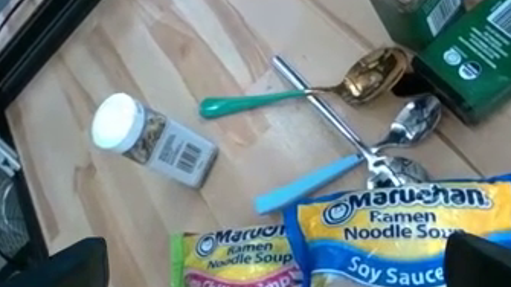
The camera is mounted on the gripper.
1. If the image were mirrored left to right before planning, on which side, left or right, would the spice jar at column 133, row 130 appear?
right
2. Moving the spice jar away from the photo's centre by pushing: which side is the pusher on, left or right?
right
